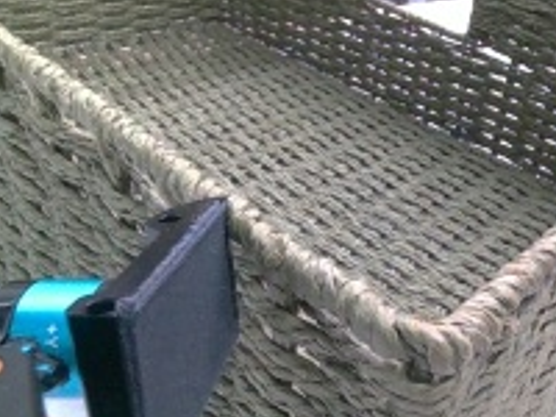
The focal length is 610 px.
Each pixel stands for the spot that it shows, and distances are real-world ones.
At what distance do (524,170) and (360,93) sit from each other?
12.4 centimetres

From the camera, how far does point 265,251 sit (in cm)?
9.6

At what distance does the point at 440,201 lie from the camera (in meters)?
0.309

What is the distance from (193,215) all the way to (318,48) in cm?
34.7

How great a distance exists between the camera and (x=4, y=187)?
0.206 m

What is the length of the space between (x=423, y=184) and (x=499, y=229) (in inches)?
1.94

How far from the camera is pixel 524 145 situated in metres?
0.328

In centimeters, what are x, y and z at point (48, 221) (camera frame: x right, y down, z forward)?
(-6.5, 0.4, 18.8)

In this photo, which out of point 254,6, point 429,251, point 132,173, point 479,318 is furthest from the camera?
point 254,6

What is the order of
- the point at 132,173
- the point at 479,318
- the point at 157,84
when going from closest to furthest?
the point at 479,318 → the point at 132,173 → the point at 157,84

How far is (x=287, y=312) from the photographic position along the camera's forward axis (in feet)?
0.318

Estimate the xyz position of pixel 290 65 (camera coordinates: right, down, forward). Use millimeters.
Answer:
(10, -100, 432)

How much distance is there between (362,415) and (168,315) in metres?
0.037

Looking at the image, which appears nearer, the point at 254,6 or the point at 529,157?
the point at 529,157

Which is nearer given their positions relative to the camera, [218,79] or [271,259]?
[271,259]

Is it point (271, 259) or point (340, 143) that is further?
point (340, 143)

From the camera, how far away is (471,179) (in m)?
0.326

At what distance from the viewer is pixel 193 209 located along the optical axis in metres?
0.096

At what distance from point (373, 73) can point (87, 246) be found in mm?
267

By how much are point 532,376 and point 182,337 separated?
0.321ft

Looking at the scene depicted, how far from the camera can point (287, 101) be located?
387 mm

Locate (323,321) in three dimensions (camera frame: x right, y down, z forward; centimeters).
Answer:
(0.7, 1.7, 9.1)

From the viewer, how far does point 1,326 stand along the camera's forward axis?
0.086 meters
